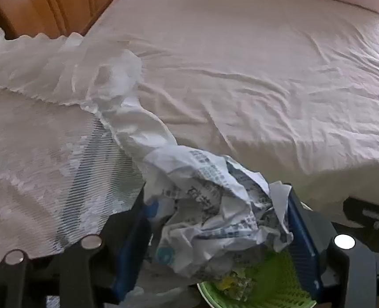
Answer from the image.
Input: How much distance separates the camera from the crumpled newspaper ball near (211, 221) in cm?
Output: Approx. 9.1 cm
Input: How far off is point (130, 162) from the crumpled newspaper ball near (211, 221) in cm?
Output: Approx. 24.9 cm
Input: Is the camera closer to point (354, 269) than to the green perforated basket near (260, 298)? Return a boolean.
Output: True
Input: Say which is more distant from the camera: point (372, 98) or point (130, 162).
Output: Point (372, 98)
Input: How far from the green perforated basket near (260, 298) is point (170, 130) in cm?
Output: Approx. 49.2 cm
Input: Tell me the distance from the viewpoint to point (170, 130). Measure in cm.
Output: Approx. 62.5 cm
